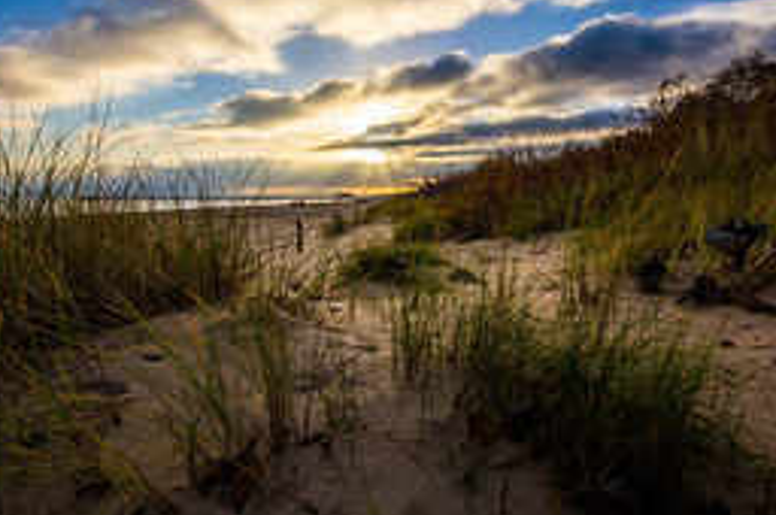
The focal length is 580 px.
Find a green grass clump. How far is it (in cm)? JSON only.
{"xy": [580, 395], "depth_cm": 116.3}
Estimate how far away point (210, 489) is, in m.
1.128
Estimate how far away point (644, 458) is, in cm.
105.1
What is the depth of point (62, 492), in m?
1.127
